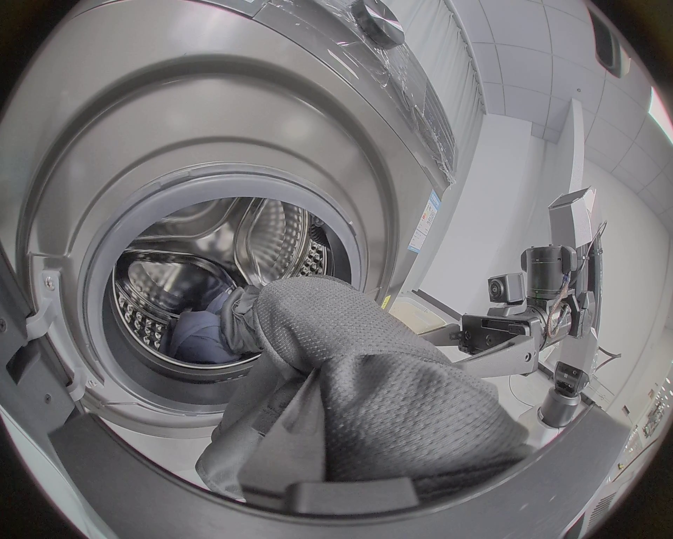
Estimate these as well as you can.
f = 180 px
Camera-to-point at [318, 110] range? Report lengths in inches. 4.4 in
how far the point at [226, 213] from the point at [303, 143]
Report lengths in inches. 11.9 in
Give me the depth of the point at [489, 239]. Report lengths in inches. 73.2 in
